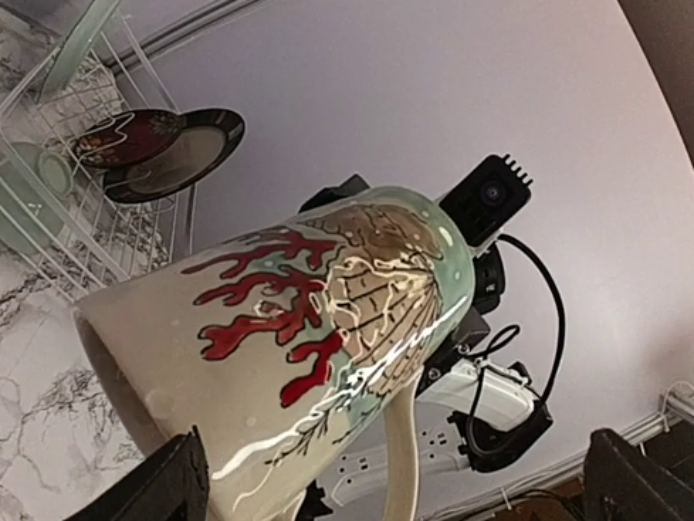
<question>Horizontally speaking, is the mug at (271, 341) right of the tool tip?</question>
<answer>No.</answer>
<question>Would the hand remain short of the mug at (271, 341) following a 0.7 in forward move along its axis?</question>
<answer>Yes.</answer>
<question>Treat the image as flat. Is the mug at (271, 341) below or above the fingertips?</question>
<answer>Above.</answer>
